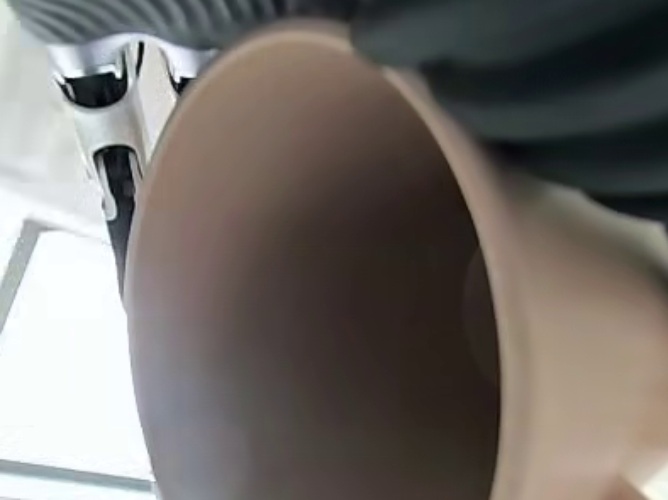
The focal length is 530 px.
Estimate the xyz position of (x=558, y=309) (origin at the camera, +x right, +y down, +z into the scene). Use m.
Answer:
(0.029, 0.008, 0.070)

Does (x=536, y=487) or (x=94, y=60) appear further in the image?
(x=94, y=60)

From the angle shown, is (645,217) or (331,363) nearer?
(645,217)

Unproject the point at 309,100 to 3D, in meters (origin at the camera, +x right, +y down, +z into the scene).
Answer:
(-0.005, -0.030, 0.113)

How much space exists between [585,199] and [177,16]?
0.080 meters

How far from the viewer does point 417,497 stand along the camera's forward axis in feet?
0.440

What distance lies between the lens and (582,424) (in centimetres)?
7.5

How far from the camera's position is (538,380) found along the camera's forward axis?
65mm

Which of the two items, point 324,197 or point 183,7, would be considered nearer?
point 183,7

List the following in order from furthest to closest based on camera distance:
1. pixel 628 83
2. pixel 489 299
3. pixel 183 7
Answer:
pixel 489 299 → pixel 183 7 → pixel 628 83

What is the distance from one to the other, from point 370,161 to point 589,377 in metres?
0.079

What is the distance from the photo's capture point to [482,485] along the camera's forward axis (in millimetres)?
136

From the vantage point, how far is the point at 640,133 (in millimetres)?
65

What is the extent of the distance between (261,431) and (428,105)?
103mm

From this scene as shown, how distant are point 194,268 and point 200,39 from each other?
2.17 inches

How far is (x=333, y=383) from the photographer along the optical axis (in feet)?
0.509

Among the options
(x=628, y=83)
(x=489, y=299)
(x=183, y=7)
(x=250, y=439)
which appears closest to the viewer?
(x=628, y=83)

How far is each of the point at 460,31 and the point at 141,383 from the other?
0.364ft

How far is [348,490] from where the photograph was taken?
134mm

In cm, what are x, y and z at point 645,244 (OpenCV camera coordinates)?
(5.2, 0.0, 9.4)

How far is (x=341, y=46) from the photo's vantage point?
0.083 metres

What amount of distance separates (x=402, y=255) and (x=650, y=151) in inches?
3.98

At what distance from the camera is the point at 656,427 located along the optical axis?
96mm
